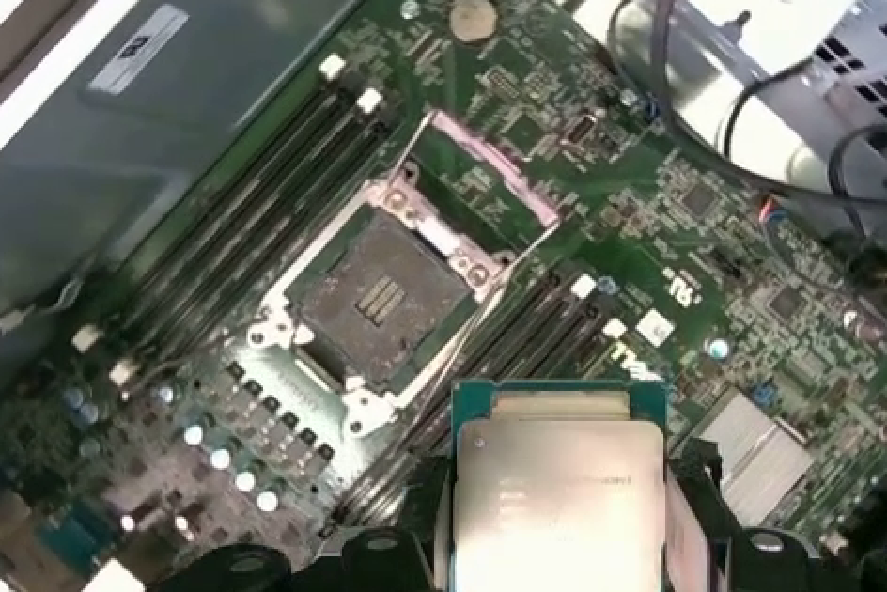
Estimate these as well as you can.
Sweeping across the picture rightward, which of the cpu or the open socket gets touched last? The cpu
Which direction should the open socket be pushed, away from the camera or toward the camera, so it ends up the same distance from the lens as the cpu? Toward the camera
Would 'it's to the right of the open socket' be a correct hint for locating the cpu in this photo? Yes
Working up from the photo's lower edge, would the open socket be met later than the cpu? Yes
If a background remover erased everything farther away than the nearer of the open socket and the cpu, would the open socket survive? No
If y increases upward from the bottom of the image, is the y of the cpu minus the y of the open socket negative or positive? Negative
